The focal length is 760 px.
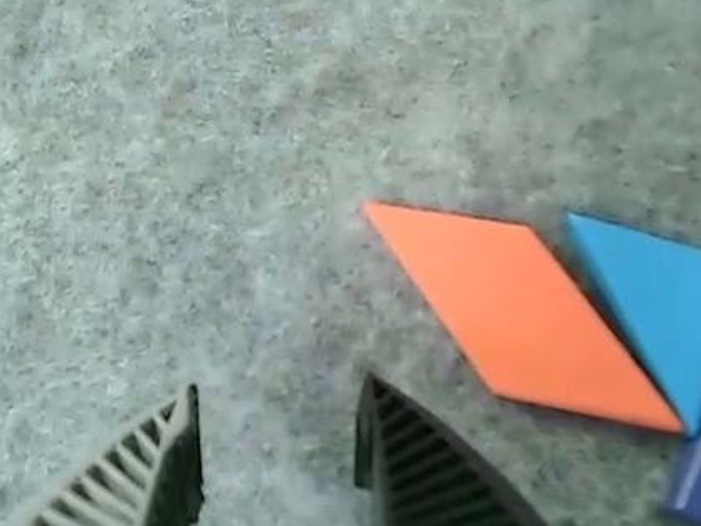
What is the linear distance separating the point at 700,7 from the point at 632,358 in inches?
3.05

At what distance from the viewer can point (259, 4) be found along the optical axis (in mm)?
183

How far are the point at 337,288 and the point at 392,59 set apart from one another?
0.054 m

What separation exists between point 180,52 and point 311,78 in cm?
3.3

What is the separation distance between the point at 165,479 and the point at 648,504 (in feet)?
0.314

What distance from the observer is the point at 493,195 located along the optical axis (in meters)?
0.165

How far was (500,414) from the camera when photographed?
0.155 m

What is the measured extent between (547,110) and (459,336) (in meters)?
0.054

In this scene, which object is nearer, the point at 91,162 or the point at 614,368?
the point at 614,368

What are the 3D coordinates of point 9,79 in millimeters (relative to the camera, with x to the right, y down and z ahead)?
(-84, -46, 184)

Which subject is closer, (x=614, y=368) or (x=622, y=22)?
(x=614, y=368)

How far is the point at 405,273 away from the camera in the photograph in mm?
162

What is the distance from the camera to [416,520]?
9.6 centimetres

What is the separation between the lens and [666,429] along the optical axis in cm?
14.6

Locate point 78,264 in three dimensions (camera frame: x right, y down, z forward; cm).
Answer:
(-6.2, 0.0, 16.9)

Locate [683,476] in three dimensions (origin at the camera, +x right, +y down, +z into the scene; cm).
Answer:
(6.0, 3.9, 14.3)

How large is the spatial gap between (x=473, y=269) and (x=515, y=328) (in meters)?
0.014

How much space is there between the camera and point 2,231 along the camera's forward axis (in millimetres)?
173

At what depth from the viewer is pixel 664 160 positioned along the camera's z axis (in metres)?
0.164

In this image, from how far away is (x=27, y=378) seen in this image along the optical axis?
0.538 ft
